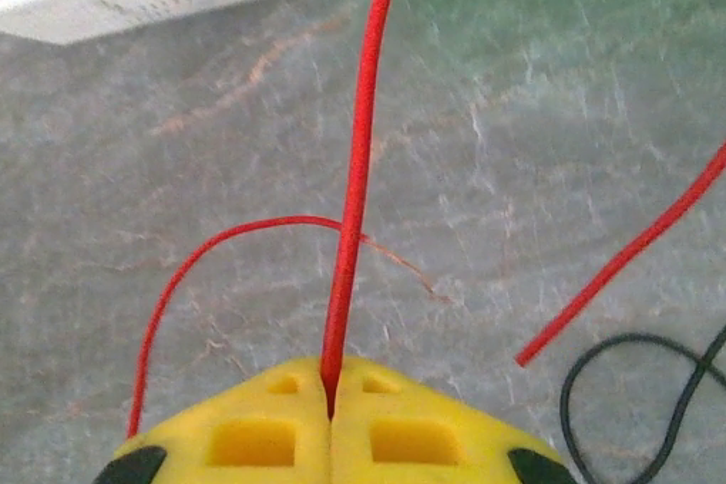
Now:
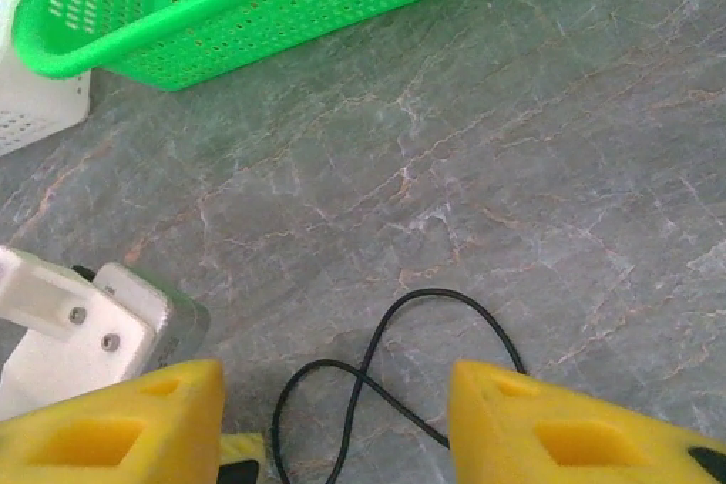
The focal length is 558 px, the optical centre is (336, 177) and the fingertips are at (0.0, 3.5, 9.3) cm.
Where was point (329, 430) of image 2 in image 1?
[644, 418]
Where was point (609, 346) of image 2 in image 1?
out of view
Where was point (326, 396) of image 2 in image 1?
[644, 377]
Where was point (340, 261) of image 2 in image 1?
[682, 218]
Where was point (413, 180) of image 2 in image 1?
out of view
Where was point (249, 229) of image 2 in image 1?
[544, 153]
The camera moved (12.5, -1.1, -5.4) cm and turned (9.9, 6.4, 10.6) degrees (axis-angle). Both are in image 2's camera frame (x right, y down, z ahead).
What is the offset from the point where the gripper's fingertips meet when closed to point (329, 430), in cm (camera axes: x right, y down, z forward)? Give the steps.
Same point in image 1: (644, 418)
Lens distortion: small
Without the rotation = (644, 418) rotated by (-9.9, -6.4, -10.6) degrees = (637, 464)
Disparity in x = 637 − 329 = 308 px
Pixels from centre = 637 − 336 = 301 px
Depth = (focal length × move right − pixels from centre × move ahead) / disparity = (558 × 12.5 − 301 × (-5.4)) / 308 = (6975 − (-1625.4)) / 308 = 8600.4 / 308 = 27.9 cm
Right of the camera = (x − centre x) × depth / focal length = (329 − 336) × 27.9 / 558 = -0.3 cm
Down from the camera = (y − centre y) × depth / focal length = (430 − 177) × 27.9 / 558 = 12.7 cm
Offset = (right, down, depth) − fingertips = (-0.3, 12.7, 27.9) − (0.0, 3.5, 9.3) = (-0.3, 9.2, 18.6) cm
If I closed now, would that point be between the fingertips? no
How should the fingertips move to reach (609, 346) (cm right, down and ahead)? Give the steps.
Same point in image 1: out of view, so can't triangulate
Depth ≈ 23.7 cm
Right of the camera ≈ 11.7 cm
Down from the camera ≈ 7.3 cm
Offset = (right, down, depth) − fingertips = (11.7, 7.3, 23.7) − (0.0, 3.5, 9.3) = (11.7, 3.8, 14.4) cm
If I closed now, would that point be between the fingertips? no
